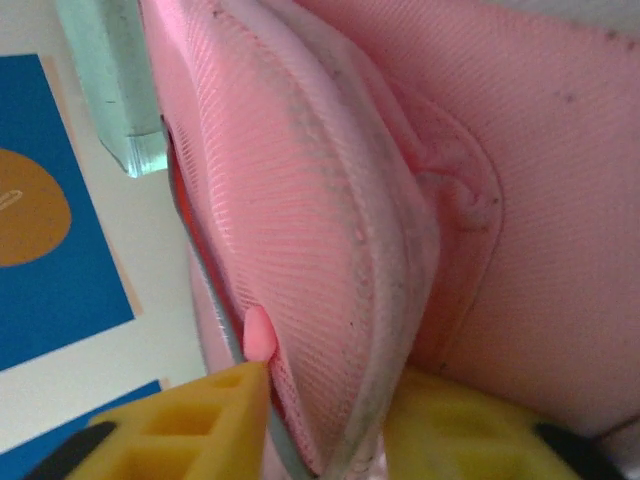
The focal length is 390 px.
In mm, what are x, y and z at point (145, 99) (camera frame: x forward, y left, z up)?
(368, 163, 133)

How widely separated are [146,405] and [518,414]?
6.5 cm

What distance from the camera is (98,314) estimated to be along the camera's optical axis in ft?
2.037

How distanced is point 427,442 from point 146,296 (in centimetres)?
67.1

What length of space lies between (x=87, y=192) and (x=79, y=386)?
1.018 feet

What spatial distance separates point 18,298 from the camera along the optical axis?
0.560 metres

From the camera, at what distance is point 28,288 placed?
56.5cm

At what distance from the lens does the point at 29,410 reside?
588 millimetres

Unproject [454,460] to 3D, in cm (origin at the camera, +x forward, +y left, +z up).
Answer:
(5.7, -2.0, -3.2)

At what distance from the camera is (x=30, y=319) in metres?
0.572

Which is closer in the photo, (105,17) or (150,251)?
(105,17)

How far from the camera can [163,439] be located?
0.196 ft

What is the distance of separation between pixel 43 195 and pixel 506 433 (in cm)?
65.6

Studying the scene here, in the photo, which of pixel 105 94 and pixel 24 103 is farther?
pixel 24 103

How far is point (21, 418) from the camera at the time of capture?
23.00 inches

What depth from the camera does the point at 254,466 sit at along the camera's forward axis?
0.072m

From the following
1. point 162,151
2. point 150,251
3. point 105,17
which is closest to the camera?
point 105,17
